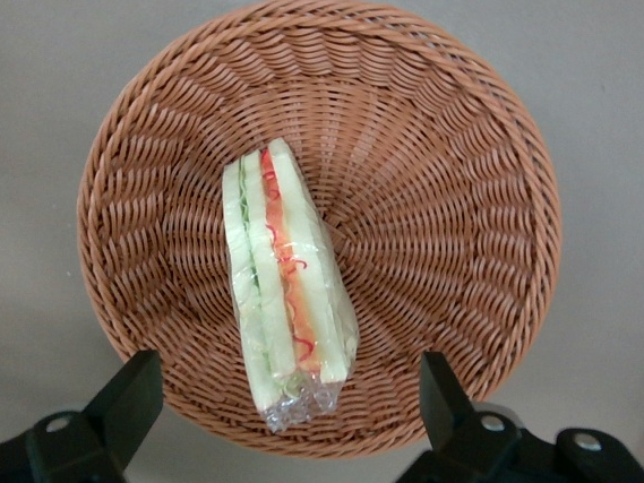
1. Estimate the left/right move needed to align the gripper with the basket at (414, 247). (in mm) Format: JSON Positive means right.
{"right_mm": 74}
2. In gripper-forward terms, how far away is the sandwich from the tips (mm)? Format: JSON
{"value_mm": 67}
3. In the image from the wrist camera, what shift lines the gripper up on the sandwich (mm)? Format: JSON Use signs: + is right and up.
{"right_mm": -9, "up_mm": 8}
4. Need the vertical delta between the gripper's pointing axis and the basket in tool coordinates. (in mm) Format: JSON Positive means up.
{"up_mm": 8}
